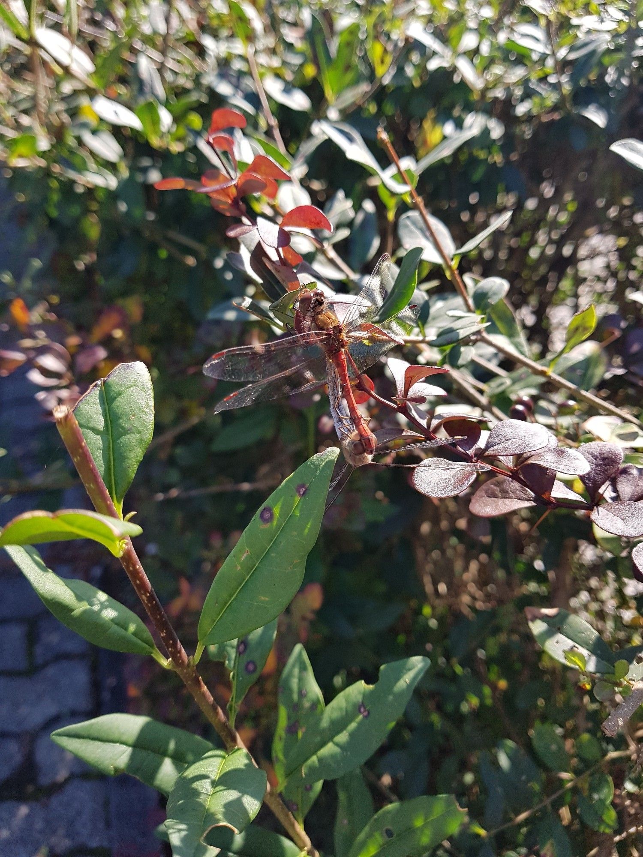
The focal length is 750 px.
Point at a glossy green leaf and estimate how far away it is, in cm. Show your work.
Location: (269, 555)
Edge pixels: (209, 644), (334, 447)
Size in pixels = √((334 - 209)² + (644 - 447)²) = 233 px
Physical size ≈ 4.7 cm
Distance from the camera = focal length × physical size / size in pixels = 750 × 4.7 / 233 = 15.1 cm
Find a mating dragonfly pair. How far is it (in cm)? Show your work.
Location: (321, 357)
Edge pixels: (215, 412), (417, 307)
Size in pixels = √((417 - 215)² + (412 - 307)²) = 228 px
Physical size ≈ 5.5 cm
Distance from the camera = focal length × physical size / size in pixels = 750 × 5.5 / 228 = 18.1 cm
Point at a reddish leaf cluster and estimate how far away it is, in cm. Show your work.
Location: (233, 204)
Edge pixels: (207, 132), (298, 284)
Size in pixels = √((298 - 207)² + (284 - 132)²) = 177 px
Physical size ≈ 4.3 cm
Distance from the camera = focal length × physical size / size in pixels = 750 × 4.3 / 177 = 18.2 cm
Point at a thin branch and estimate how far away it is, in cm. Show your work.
Location: (556, 794)
Edge pixels: (484, 837), (628, 750)
Size in pixels = √((628 - 484)² + (837 - 750)²) = 168 px
Physical size ≈ 4.7 cm
Distance from the camera = focal length × physical size / size in pixels = 750 × 4.7 / 168 = 21.0 cm
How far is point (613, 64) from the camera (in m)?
0.25
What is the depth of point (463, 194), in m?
0.29
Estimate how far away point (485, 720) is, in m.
0.28
